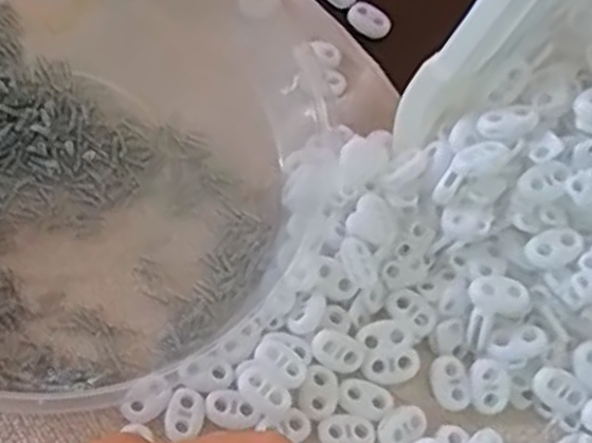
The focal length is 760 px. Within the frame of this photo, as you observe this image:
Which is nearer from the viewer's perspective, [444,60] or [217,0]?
[444,60]

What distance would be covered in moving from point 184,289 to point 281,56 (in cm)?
13.7

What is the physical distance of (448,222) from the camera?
13.57 inches

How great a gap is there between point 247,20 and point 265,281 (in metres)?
0.148

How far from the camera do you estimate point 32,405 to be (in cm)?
25.3

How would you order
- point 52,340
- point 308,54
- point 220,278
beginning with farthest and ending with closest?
point 308,54 > point 220,278 > point 52,340

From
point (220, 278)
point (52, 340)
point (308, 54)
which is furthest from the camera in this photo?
point (308, 54)

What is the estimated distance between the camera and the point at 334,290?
13.12 inches

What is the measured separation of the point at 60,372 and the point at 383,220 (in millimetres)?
149

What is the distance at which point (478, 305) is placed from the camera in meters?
0.335

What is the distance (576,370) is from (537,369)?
0.016 meters

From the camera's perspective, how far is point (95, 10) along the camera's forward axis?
1.254ft

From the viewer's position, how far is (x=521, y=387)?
33.9 centimetres

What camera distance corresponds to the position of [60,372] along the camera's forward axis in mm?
287

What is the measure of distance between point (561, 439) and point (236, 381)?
0.131 meters

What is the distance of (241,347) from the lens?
315mm

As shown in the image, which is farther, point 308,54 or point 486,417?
point 308,54

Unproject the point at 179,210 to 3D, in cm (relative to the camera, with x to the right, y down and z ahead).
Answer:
(-5.2, -0.5, 34.0)

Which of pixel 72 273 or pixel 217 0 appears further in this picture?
pixel 217 0

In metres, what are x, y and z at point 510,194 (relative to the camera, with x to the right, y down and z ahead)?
(0.082, -0.009, 0.342)

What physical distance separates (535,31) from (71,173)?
0.198m

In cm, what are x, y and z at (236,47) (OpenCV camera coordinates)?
(-3.2, -8.6, 39.4)

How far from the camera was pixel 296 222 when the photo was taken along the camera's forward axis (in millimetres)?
345
